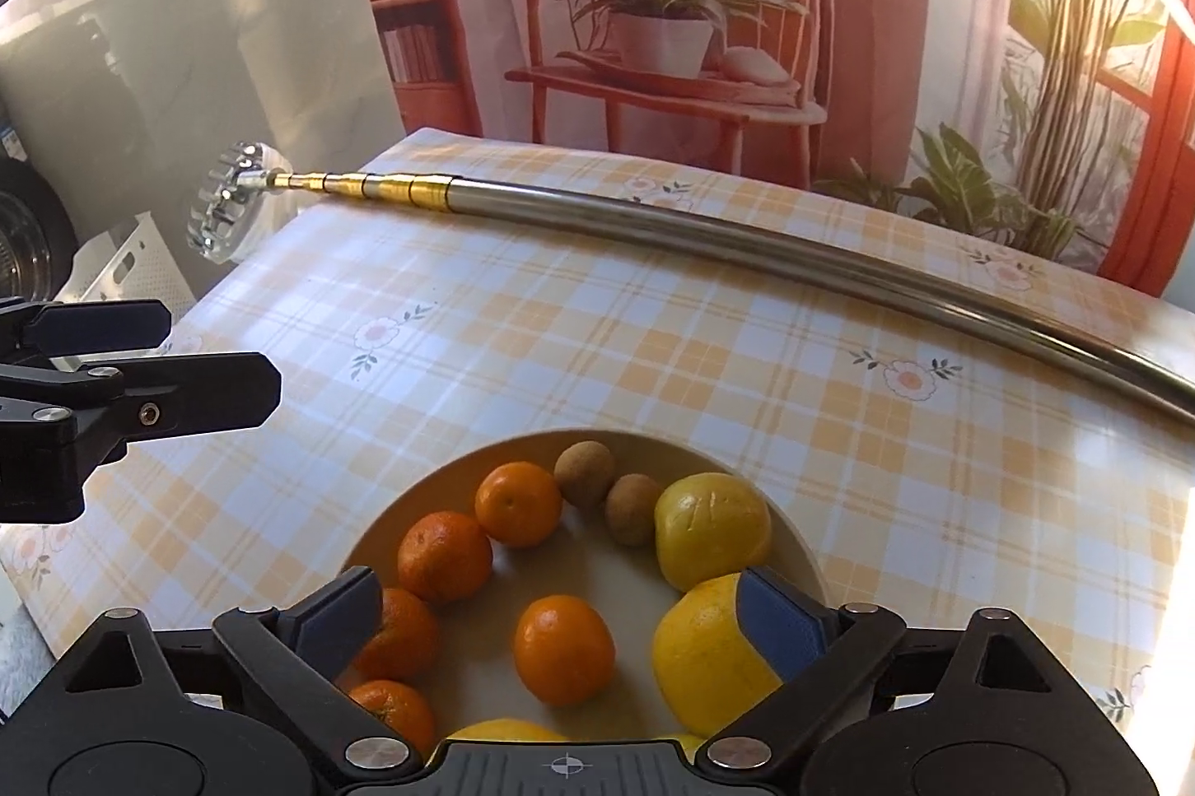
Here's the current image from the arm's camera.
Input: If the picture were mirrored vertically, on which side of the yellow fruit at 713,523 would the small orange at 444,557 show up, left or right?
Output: Left.
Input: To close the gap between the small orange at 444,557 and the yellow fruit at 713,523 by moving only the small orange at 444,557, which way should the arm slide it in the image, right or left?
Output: Right.
